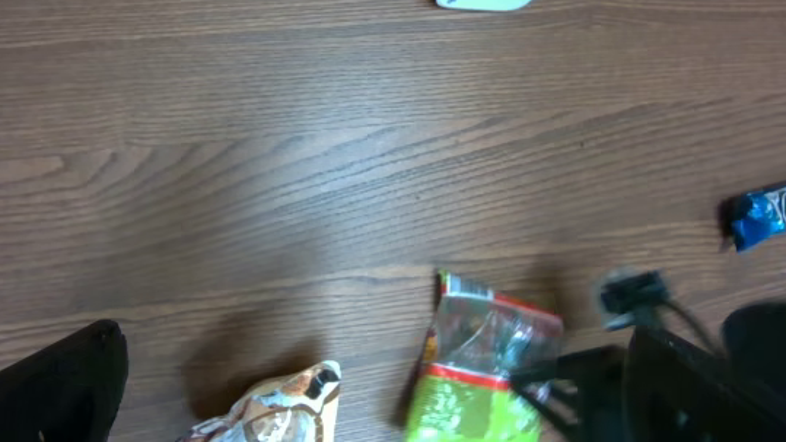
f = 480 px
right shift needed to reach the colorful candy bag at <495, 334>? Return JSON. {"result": true}
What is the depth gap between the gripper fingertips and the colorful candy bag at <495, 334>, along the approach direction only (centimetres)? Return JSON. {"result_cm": 24.3}
